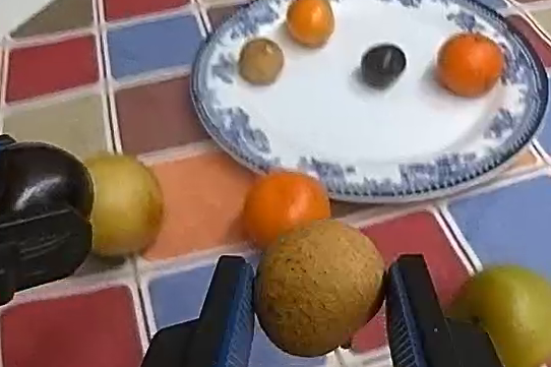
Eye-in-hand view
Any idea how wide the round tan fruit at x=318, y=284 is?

2.7 centimetres.

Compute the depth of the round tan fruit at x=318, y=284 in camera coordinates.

11.1 centimetres.

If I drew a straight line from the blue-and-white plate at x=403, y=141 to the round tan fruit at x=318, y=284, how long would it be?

24.2 centimetres.

